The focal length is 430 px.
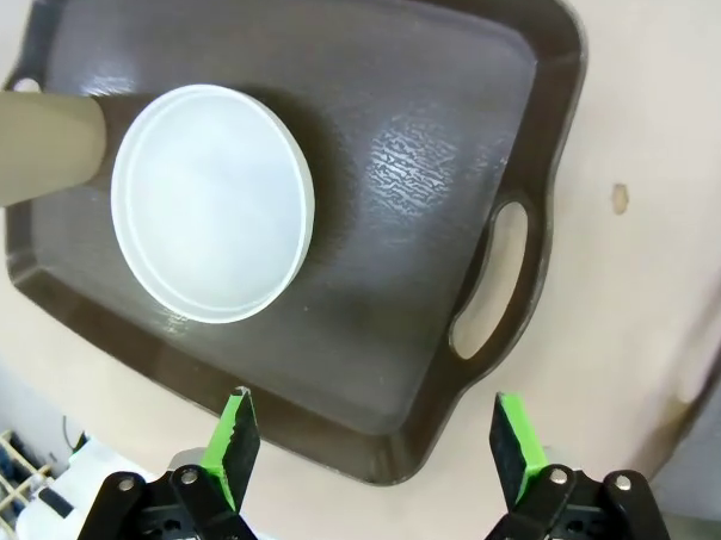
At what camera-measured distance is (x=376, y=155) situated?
0.217 meters

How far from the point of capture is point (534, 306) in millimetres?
182

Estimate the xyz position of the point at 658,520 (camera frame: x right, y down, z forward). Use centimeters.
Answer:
(6.7, 5.6, 6.9)

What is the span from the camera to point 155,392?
321mm

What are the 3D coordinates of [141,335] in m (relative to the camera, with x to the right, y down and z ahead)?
(-0.164, 0.048, 0.296)

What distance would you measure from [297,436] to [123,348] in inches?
5.75

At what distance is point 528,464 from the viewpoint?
97 mm

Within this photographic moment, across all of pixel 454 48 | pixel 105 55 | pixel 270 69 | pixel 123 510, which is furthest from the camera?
pixel 105 55

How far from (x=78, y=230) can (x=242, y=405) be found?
262 mm

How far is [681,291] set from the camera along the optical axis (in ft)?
0.634

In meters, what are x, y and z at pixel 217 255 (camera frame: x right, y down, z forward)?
(-0.080, -0.008, 0.234)

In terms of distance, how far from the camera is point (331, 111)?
0.217m

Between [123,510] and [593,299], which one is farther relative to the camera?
[593,299]

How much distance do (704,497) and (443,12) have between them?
362 millimetres

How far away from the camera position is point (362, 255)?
235 millimetres

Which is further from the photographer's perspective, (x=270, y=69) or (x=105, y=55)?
(x=105, y=55)

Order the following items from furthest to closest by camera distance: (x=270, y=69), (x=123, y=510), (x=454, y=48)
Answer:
(x=270, y=69) > (x=454, y=48) > (x=123, y=510)

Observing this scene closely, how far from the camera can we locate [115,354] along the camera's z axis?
0.282 metres

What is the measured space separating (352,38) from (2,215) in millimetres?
384

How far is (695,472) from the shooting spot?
0.688ft

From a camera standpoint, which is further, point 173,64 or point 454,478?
point 454,478

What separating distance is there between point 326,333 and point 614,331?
16.6 cm

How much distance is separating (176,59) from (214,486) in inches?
9.59
